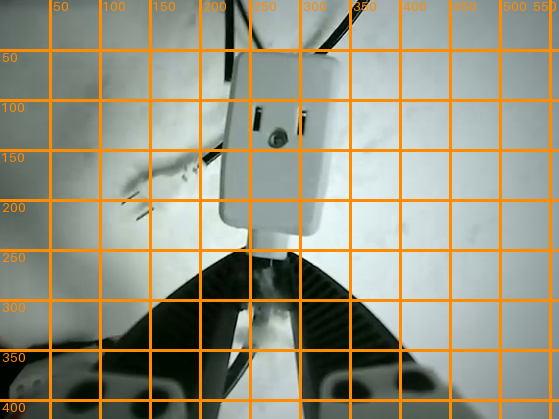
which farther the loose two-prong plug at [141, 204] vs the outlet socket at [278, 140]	the loose two-prong plug
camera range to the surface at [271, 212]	11 centimetres
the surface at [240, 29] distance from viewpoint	22 centimetres
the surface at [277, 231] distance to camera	11 centimetres
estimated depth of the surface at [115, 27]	21 centimetres
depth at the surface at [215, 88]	22 centimetres
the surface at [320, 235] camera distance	26 centimetres
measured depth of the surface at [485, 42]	23 centimetres
